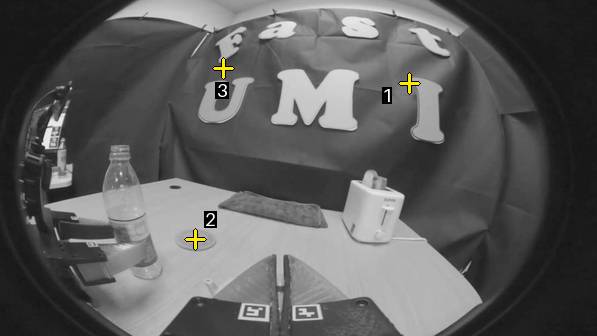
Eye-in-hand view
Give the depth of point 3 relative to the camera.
Approximately 851 mm.
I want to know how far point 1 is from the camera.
It's roughly 535 mm from the lens.
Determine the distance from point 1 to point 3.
Straight line: 1001 mm.
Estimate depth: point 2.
It's roughly 302 mm from the lens.
